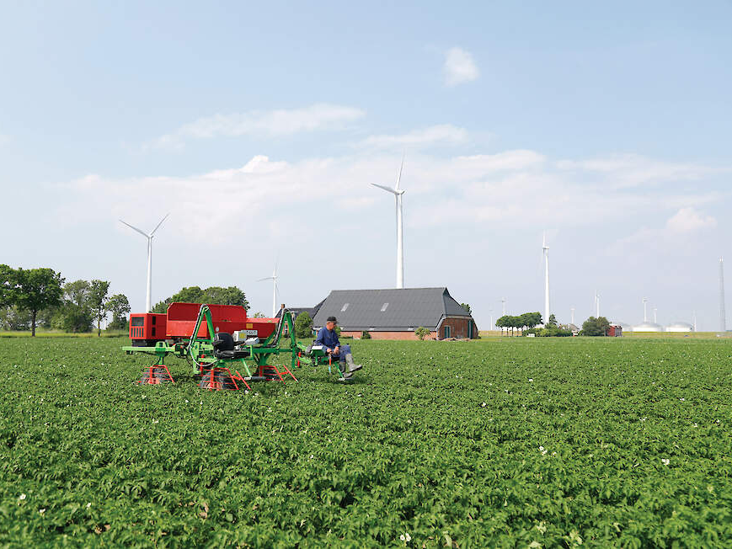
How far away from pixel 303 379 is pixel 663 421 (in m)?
10.5

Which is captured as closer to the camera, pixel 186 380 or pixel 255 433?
pixel 255 433

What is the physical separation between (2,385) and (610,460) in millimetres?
17036

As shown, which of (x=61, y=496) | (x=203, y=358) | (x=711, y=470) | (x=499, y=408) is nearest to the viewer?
(x=61, y=496)

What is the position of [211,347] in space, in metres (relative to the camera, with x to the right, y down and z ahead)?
(-4.65, 2.20, 16.88)

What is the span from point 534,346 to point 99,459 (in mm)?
45841

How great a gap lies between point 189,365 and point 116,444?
14318mm

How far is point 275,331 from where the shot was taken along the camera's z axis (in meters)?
17.2

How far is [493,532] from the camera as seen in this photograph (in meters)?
6.22

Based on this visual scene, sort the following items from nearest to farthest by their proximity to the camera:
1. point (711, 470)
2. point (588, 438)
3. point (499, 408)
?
point (711, 470), point (588, 438), point (499, 408)

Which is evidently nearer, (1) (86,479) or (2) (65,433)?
(1) (86,479)

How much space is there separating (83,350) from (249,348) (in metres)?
22.5

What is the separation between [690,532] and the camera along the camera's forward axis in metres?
6.23

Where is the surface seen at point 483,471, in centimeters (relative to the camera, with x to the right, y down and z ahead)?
(168, 281, 809)

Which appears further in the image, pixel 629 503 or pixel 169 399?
pixel 169 399

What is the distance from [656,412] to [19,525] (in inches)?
525

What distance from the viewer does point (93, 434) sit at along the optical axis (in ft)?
32.2

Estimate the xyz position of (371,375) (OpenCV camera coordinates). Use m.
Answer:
(0.18, 3.75, 21.01)

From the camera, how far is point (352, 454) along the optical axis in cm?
849

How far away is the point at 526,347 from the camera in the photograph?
1870 inches

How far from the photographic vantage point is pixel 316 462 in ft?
26.7

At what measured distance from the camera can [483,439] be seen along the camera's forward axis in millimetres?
10097

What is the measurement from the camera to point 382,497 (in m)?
7.13
